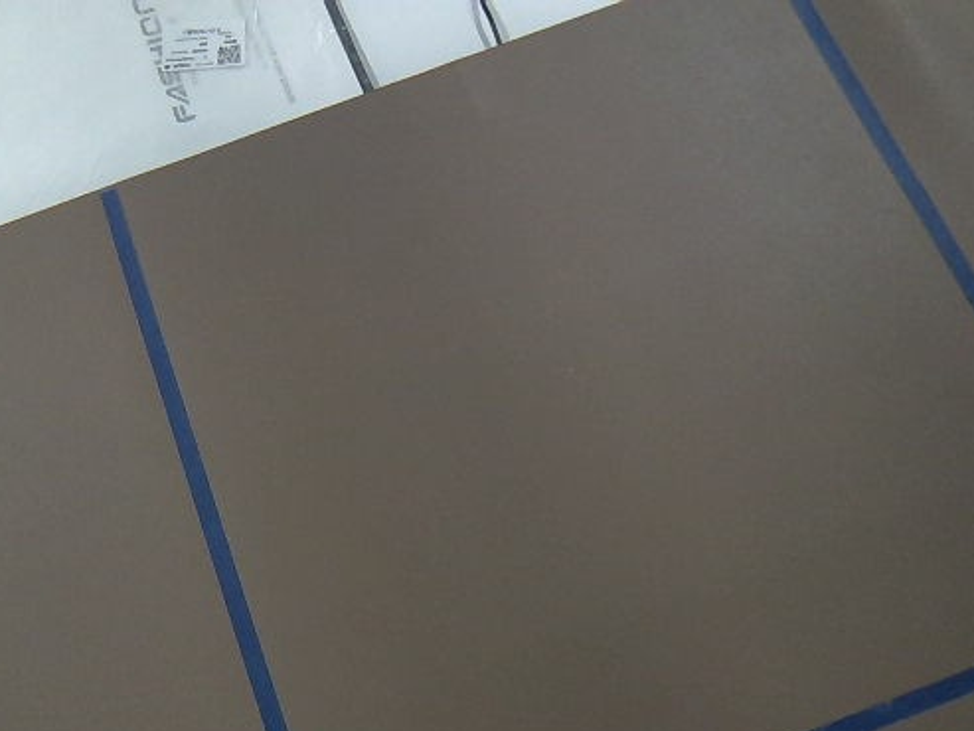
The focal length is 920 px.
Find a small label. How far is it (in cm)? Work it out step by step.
Position in the image: (192, 48)
Edge pixels: (165, 50), (244, 42)
Size in the image = sqrt((244 - 165)^2 + (50 - 42)^2) = 79 px
Actual size: about 5.7 cm
Distance = focal length * actual size / size in the image = 920 * 5.7 / 79 = 66.4 cm
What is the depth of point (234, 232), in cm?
50.0
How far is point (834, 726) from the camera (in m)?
0.42
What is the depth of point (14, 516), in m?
0.47
